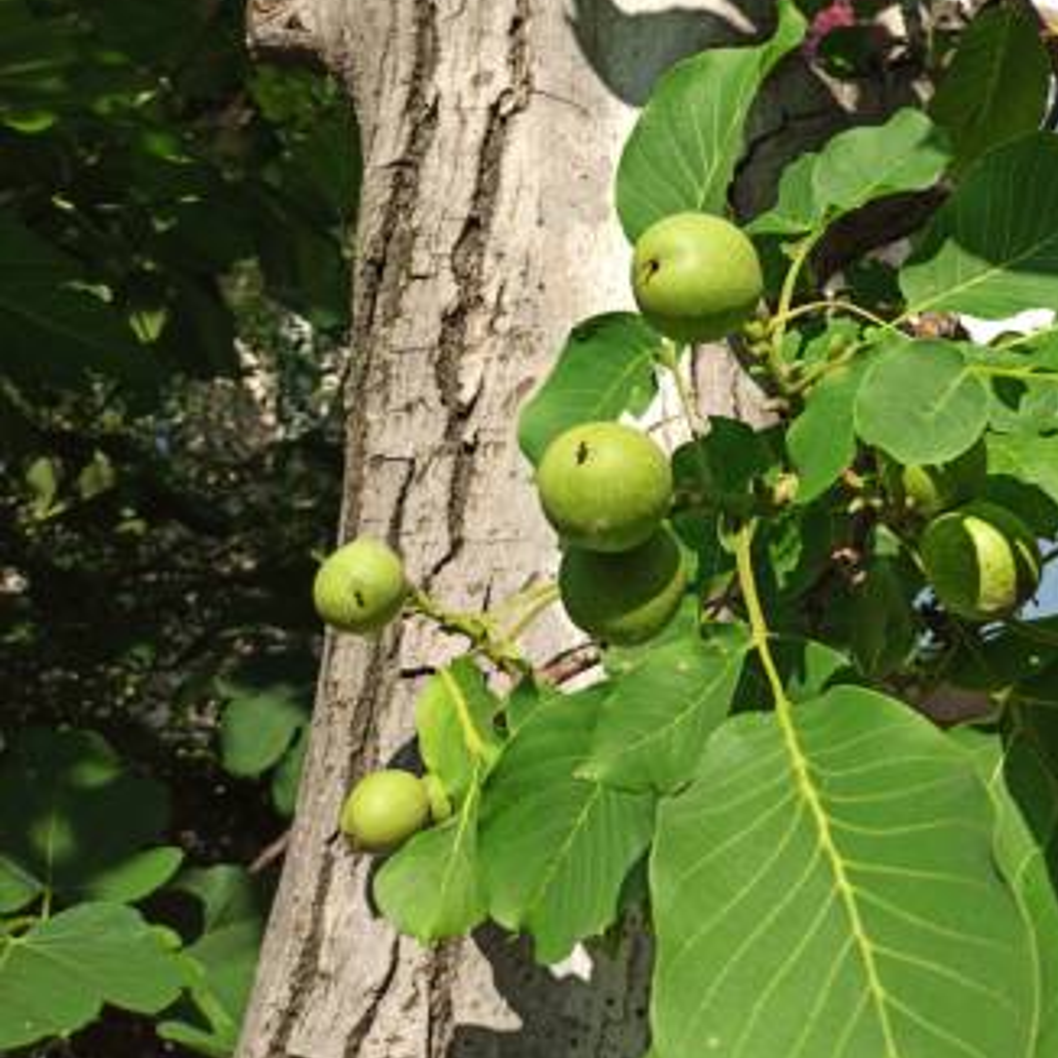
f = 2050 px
Of the pair the green leaf at (842, 955) and the leaf stem at (754, 608), the one farther out is the leaf stem.
The distance between the lens and pixel (1020, 206) is 70.2 cm.
Measured from the camera, the farther of pixel (423, 913) and pixel (997, 946) is pixel (423, 913).
Pixel (17, 69) and the green walnut at (605, 485) differ in depth, and the closer of them is the green walnut at (605, 485).
